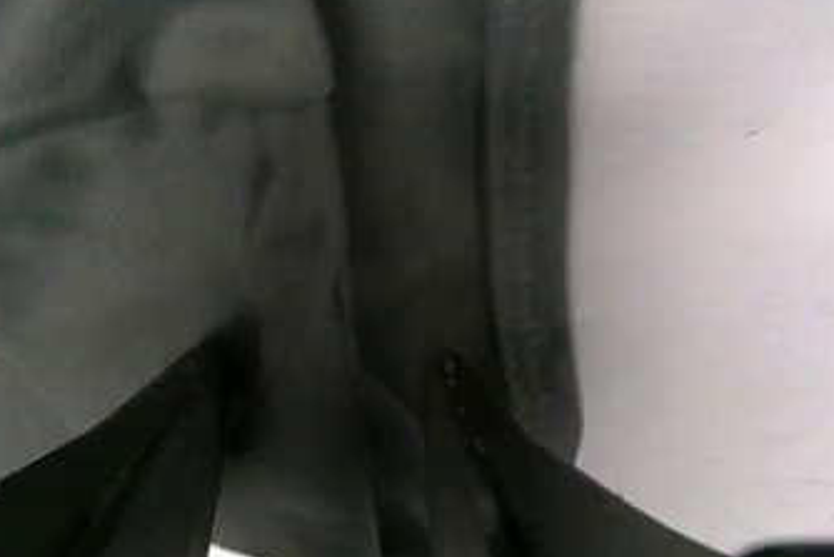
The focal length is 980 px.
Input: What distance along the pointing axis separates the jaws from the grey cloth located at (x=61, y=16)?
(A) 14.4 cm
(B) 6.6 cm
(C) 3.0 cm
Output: C
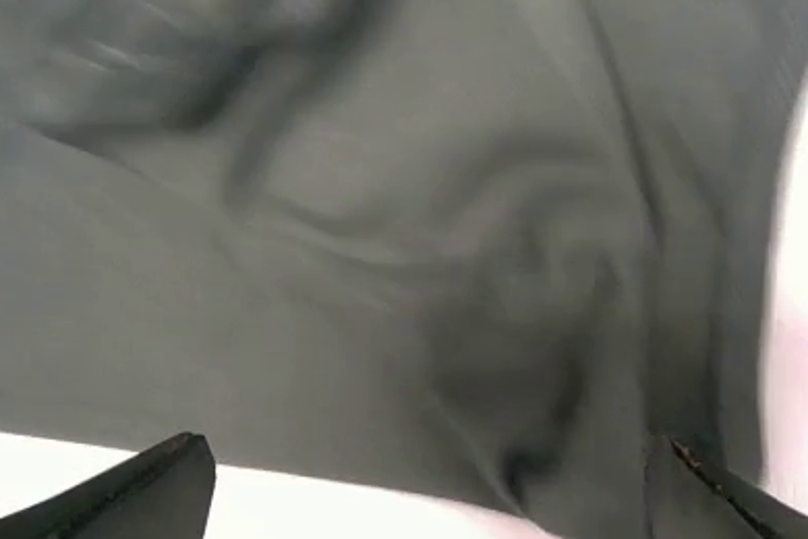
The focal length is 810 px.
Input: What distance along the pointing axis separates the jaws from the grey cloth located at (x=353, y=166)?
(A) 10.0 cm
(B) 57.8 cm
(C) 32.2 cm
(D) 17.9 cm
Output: A
